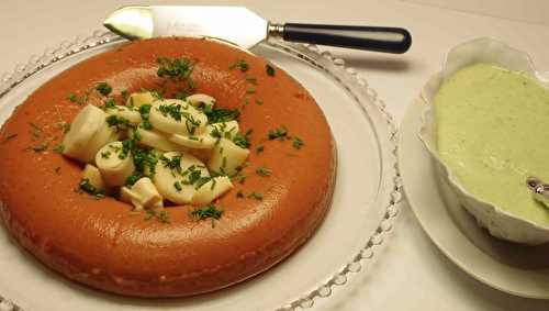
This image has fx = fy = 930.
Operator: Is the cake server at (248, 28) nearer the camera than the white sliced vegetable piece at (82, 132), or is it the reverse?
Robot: The white sliced vegetable piece.
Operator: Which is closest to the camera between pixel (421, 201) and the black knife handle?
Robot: Pixel (421, 201).
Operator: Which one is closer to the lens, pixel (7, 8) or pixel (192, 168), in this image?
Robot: Pixel (192, 168).
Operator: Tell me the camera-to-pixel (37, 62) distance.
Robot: 0.730 metres.
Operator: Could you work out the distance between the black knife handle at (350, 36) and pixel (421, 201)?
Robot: 0.189 metres.
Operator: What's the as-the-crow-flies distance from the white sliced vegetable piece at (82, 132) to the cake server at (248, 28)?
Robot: 0.190 metres.
